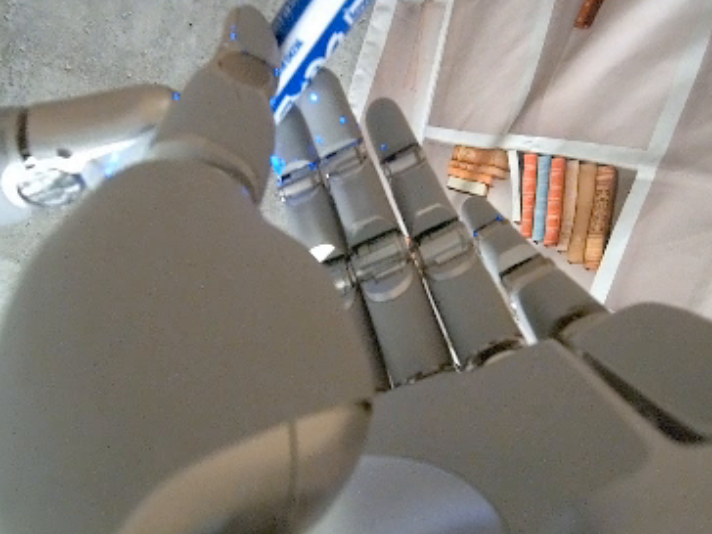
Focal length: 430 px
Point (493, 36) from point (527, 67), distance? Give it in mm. ~79 mm
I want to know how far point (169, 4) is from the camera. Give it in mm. ~710 mm
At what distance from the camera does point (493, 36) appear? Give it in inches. ~23.9 in
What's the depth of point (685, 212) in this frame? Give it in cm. ~41.1 cm
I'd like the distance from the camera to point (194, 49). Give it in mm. ~752 mm
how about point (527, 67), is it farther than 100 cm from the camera No
